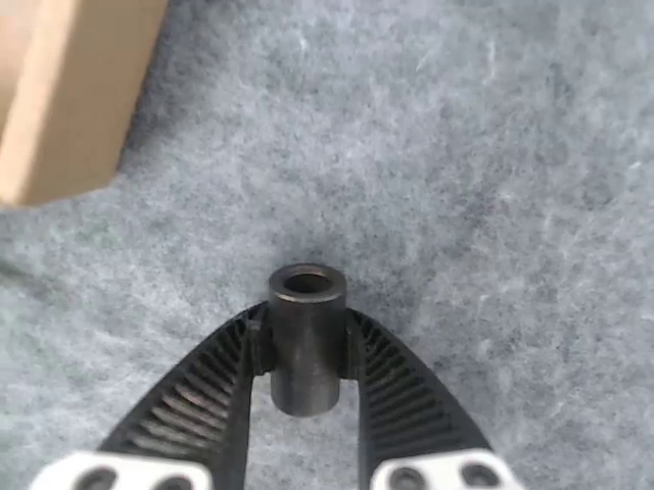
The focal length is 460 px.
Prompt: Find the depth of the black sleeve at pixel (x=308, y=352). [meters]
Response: approx. 0.109 m

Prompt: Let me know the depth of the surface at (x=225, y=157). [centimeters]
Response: approx. 12.1 cm

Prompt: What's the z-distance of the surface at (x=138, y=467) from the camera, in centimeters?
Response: approx. 7.5 cm

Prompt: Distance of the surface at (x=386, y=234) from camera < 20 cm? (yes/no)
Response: yes

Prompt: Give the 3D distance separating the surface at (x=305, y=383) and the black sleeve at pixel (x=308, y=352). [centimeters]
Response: approx. 0.9 cm

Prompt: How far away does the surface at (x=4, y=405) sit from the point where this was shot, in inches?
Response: approx. 5.0 in

